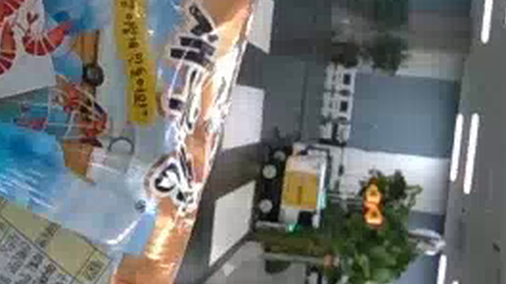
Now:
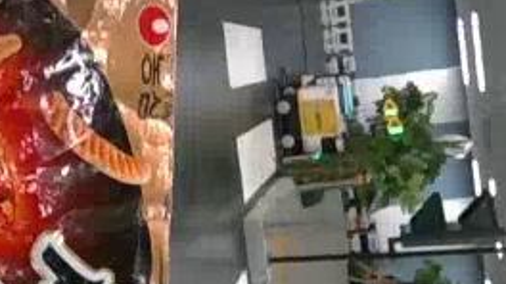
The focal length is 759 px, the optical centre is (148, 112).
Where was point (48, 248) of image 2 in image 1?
out of view
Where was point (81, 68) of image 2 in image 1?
out of view
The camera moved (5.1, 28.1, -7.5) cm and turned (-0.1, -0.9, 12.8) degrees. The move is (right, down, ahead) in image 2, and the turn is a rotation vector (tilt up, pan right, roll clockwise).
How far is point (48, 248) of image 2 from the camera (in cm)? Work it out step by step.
Same point in image 1: out of view, so can't triangulate
Depth by eye: about 26.9 cm
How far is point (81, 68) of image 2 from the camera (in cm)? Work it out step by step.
Same point in image 1: out of view, so can't triangulate
Depth by eye: about 26.9 cm
